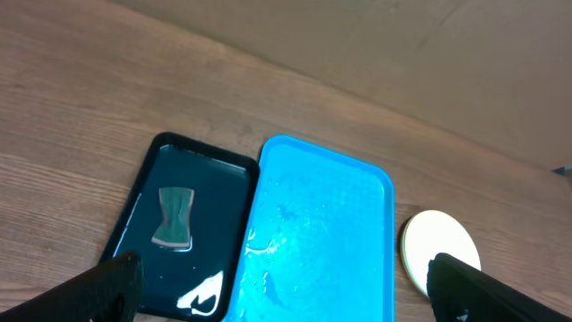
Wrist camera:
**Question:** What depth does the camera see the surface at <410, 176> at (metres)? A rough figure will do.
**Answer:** 0.71 metres

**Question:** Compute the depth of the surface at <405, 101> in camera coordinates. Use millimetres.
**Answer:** 738 millimetres

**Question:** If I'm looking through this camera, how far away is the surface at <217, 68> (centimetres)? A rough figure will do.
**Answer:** 64 centimetres

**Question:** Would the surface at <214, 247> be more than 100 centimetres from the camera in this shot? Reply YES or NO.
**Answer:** NO

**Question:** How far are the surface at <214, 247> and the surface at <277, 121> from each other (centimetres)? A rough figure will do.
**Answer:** 29 centimetres

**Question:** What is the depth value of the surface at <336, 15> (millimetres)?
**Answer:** 566 millimetres

